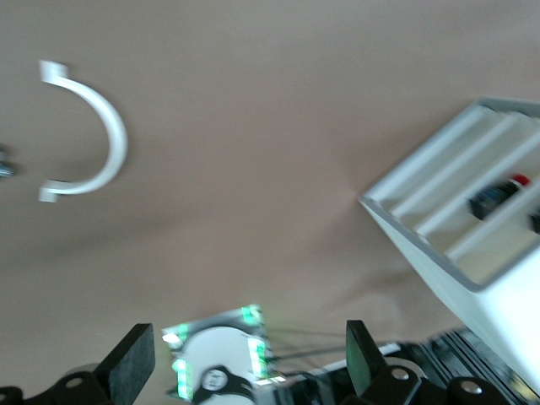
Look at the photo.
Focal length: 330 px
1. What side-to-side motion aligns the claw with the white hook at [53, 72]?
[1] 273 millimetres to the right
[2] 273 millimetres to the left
2
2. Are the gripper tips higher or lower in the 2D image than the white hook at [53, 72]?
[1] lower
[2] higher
1
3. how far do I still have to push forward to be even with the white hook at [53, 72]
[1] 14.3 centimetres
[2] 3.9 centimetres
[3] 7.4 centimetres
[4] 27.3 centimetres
4
